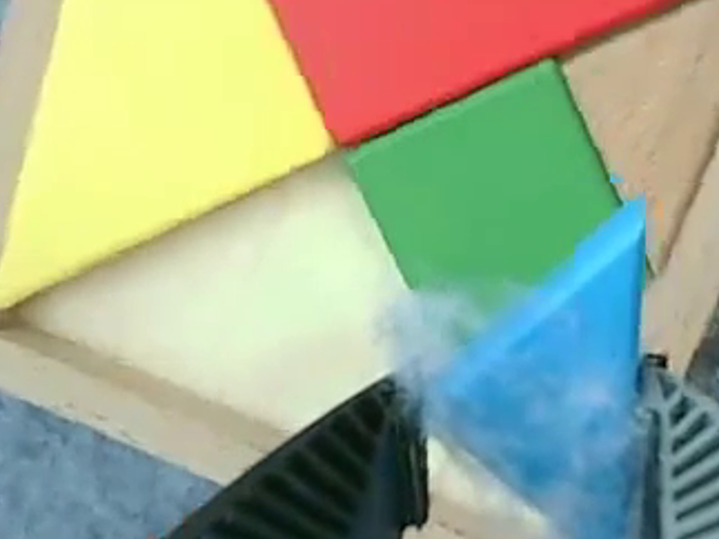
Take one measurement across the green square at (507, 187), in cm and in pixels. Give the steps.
Physical size ≈ 3.7 cm
Opposite edges: (385, 244), (597, 147)
Size in pixels = √((597 − 385)² + (244 − 147)²) = 233 px
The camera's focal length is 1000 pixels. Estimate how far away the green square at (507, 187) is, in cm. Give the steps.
Depth = focal length × physical size ÷ size in pixels = 1000 × 3.7 ÷ 233 = 15.9 cm
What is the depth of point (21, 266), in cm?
17.5
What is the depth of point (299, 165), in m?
0.160
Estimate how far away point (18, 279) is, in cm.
17.7
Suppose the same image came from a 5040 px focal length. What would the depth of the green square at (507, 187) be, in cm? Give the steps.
Depth = focal length × physical size ÷ size in pixels = 5040 × 3.7 ÷ 233 = 80.0 cm
